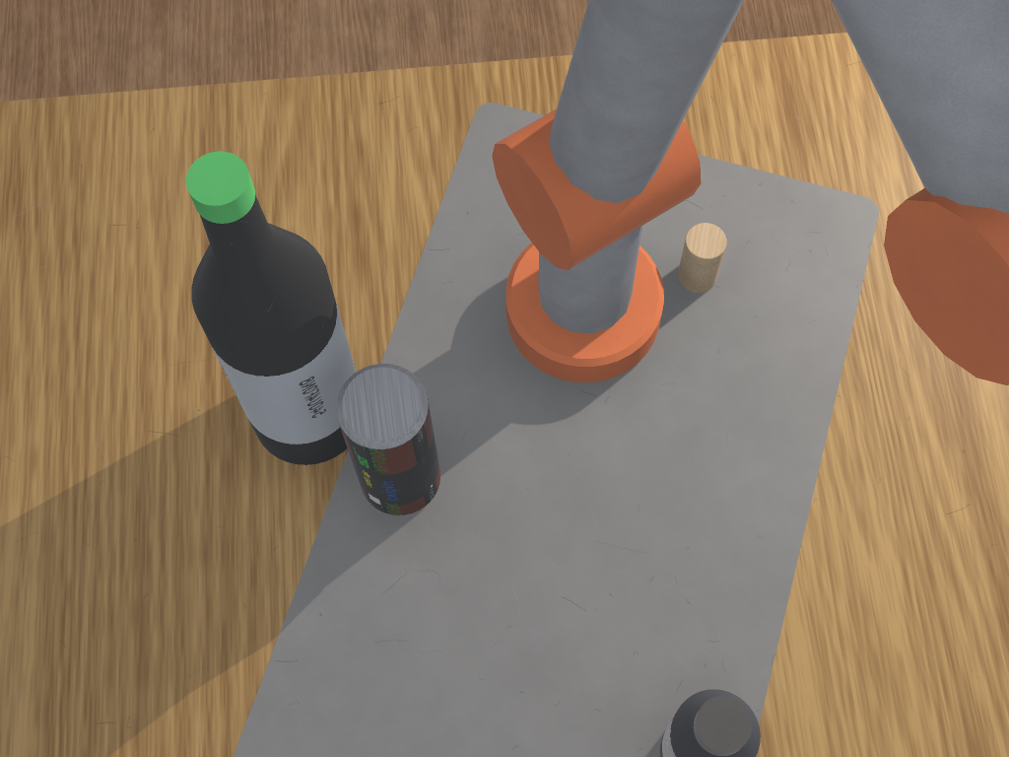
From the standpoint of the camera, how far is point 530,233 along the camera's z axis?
80.6 cm

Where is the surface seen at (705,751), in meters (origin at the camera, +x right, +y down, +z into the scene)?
(0.109, 0.203, 0.753)

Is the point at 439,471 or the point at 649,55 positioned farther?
the point at 439,471

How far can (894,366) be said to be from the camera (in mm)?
943

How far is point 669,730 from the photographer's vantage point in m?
0.790

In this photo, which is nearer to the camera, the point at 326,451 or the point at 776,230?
the point at 326,451

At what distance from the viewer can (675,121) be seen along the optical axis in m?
0.666

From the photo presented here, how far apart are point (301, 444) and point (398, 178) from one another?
230mm

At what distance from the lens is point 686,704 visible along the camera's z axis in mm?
777

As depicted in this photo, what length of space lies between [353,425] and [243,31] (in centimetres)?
147.5

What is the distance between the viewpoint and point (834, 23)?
2.106 meters

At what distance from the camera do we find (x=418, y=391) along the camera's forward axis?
2.607 feet

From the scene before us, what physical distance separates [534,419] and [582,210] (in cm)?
22.0

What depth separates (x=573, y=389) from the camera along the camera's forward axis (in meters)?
0.939

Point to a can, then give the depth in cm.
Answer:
(390, 438), 78.4 cm

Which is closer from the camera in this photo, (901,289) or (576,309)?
(901,289)

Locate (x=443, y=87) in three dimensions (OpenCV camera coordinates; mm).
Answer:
(-45, -218, 1037)

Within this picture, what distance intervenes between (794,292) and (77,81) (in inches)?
57.29

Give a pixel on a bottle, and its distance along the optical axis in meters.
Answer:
(269,316), 0.735 meters
